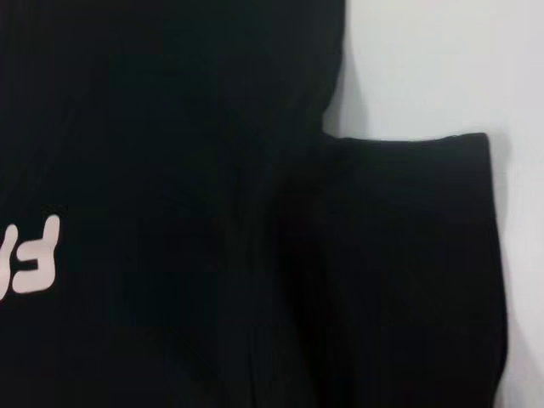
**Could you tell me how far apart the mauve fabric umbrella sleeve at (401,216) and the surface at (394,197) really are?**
No mauve fabric umbrella sleeve in view.

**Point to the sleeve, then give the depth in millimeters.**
(408,272), 220 mm

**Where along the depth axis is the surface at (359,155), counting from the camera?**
246 mm.

